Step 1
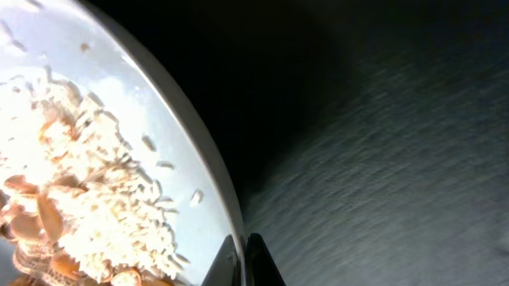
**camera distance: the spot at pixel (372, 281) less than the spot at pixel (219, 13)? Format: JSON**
{"value": false}

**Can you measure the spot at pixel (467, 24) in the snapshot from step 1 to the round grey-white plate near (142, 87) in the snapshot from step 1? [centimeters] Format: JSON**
{"value_cm": 9.4}

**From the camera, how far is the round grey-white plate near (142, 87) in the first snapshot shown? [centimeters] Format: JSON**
{"value_cm": 9.5}

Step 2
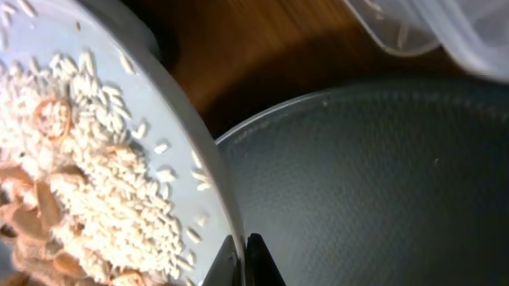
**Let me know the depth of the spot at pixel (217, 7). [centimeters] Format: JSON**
{"value_cm": 16.6}

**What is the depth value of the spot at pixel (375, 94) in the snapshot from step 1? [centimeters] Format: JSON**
{"value_cm": 8.3}

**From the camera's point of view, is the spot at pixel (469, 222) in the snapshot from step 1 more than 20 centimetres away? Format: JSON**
{"value": false}

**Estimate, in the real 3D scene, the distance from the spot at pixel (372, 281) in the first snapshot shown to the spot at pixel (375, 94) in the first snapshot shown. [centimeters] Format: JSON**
{"value_cm": 7.4}

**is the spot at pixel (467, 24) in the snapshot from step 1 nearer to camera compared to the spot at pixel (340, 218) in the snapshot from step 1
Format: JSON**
{"value": true}

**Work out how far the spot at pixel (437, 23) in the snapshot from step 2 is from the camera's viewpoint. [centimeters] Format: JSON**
{"value_cm": 15.2}

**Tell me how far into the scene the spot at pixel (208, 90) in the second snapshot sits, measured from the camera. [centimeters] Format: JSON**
{"value_cm": 18.9}

